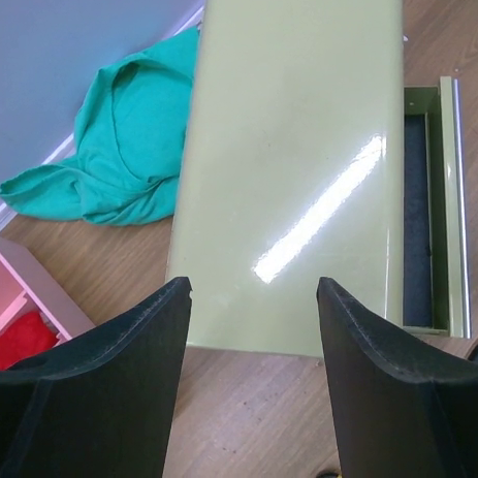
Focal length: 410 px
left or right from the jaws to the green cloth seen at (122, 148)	Left.
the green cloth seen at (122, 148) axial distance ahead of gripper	29 centimetres.
